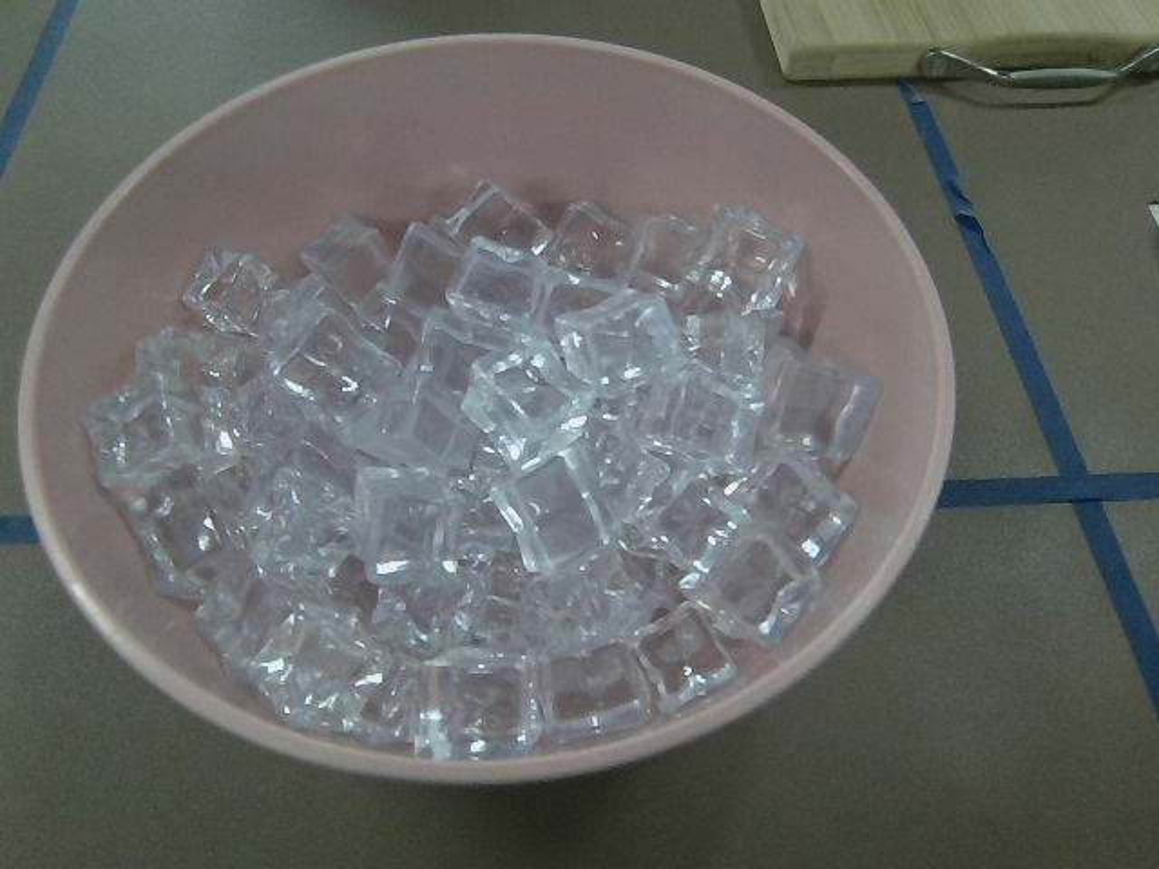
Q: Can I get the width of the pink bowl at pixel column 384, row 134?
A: 19.6 cm
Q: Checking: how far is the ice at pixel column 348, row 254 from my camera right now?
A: 24.7 cm
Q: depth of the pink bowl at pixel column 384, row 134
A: 25.1 cm
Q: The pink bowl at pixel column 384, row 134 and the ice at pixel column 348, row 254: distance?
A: 3.8 cm
